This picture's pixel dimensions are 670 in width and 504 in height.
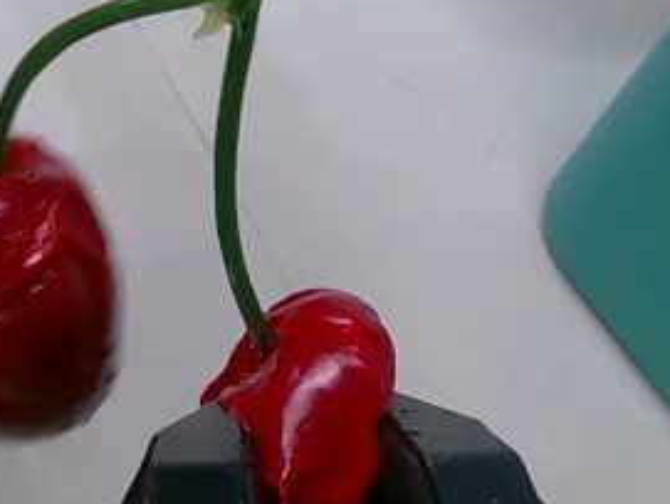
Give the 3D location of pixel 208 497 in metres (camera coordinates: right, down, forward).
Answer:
(-0.009, 0.018, 0.070)

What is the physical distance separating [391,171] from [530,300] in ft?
0.25

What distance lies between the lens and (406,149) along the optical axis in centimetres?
41.9

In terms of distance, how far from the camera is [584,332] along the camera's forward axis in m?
0.40

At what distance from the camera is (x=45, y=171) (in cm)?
10.2

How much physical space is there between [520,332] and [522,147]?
109 mm

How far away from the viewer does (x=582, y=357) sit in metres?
0.39

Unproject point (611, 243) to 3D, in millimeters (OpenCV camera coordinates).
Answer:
(105, -2, 387)

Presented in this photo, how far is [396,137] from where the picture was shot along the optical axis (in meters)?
0.42

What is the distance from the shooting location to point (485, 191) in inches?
16.73

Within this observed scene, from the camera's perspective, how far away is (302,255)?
353 mm

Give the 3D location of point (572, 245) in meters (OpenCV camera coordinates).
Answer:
(0.094, -0.002, 0.404)

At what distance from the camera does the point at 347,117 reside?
41.5cm

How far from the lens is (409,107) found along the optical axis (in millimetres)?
438

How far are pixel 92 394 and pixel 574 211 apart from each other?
1.032 ft
